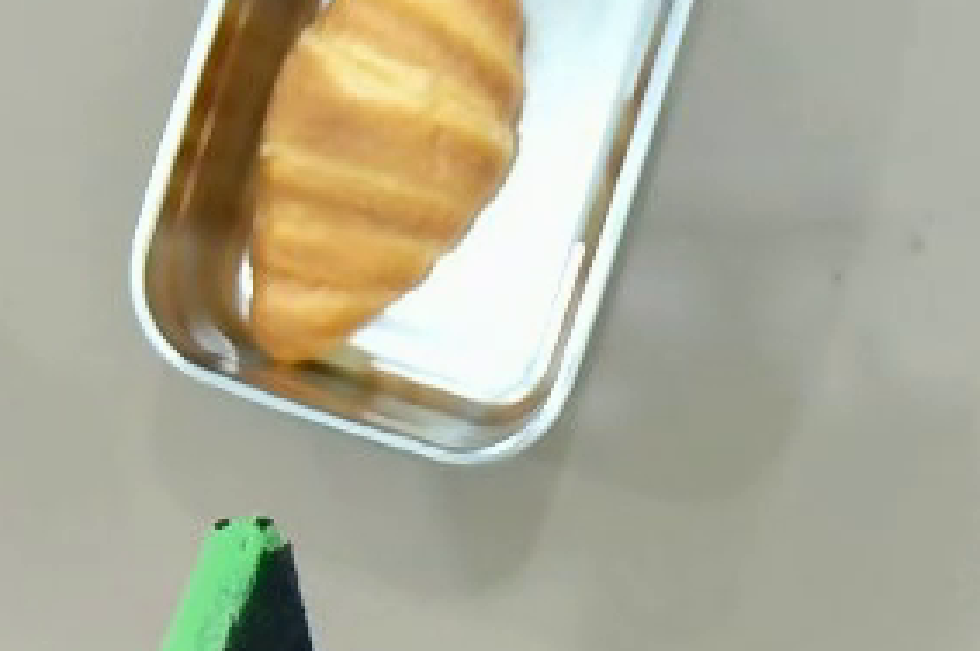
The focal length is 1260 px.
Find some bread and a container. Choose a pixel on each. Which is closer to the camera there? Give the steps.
Bread: pixel (393, 116), depth ≈ 33.6 cm
Container: pixel (462, 375), depth ≈ 38.0 cm
Comparison: 33.6 < 38.0
Answer: bread
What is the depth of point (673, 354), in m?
0.380
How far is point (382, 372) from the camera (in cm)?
37.9
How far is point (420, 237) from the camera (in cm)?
35.5
